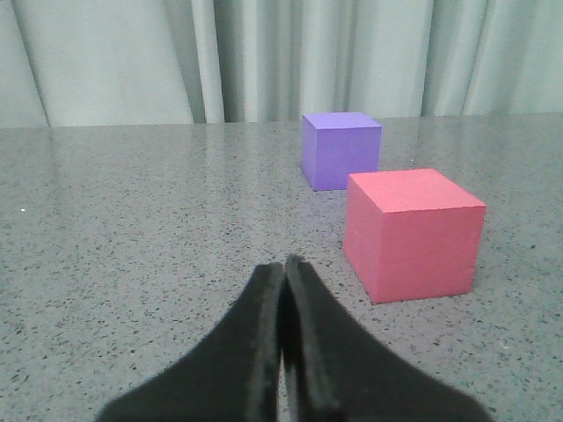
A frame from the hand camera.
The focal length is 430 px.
Relative to the pink-red cube at pixel 413,223, is steering to the right a move away from or toward it?
toward
If the camera moved only as far as the pink-red cube at pixel 413,223 is away, would it still fall short of the purple cube at pixel 340,141?
yes
